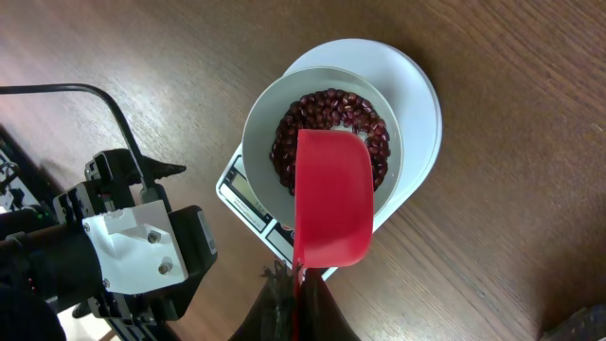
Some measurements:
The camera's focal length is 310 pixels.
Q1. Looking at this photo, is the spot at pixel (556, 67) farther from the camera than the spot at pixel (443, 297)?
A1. No

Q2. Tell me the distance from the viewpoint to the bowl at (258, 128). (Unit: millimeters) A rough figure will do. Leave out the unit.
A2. 245

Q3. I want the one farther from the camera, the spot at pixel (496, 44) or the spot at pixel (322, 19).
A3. spot at pixel (322, 19)

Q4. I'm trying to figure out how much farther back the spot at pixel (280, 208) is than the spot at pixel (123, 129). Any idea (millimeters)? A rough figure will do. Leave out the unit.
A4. 44

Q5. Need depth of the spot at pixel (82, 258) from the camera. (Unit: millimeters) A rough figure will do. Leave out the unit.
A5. 199

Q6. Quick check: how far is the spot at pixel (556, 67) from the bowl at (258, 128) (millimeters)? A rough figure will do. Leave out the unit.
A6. 231

